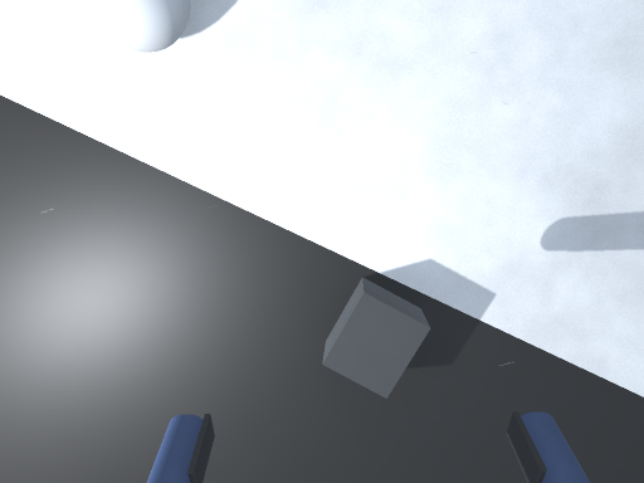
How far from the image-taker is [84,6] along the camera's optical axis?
20.4 cm

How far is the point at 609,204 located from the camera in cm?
20.2

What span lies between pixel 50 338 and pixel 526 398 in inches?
10.46

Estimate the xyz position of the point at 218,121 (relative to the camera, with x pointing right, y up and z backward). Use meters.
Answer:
(-0.052, 0.060, -0.209)

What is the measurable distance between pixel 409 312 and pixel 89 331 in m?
0.18

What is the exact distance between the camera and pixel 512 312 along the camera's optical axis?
0.21 m

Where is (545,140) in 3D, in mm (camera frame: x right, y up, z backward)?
(107, 49, -199)

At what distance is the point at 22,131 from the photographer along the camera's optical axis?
0.713 ft

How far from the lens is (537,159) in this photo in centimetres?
20.1

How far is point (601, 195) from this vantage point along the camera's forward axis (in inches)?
7.94

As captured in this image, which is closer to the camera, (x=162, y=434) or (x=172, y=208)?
(x=172, y=208)

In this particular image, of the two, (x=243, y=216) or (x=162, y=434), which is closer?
(x=243, y=216)

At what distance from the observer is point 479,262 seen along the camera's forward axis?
0.693 ft

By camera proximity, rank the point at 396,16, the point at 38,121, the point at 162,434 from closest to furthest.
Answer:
the point at 396,16, the point at 38,121, the point at 162,434

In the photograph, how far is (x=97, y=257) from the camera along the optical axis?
8.90 inches

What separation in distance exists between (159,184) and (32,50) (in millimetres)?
90

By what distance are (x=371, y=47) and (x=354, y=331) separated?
13.5 cm
